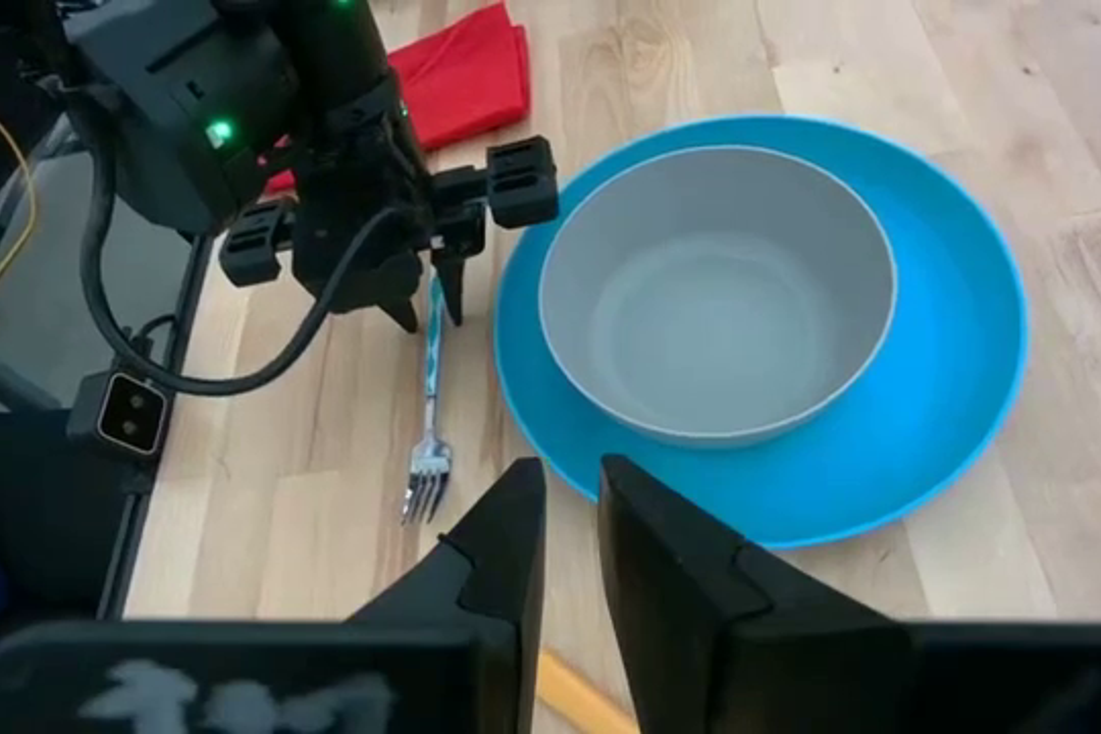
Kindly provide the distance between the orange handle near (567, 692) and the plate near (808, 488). 14.3 centimetres
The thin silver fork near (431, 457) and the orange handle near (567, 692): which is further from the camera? the thin silver fork
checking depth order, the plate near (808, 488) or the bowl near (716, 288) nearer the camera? the plate
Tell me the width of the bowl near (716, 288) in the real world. 15.6 centimetres
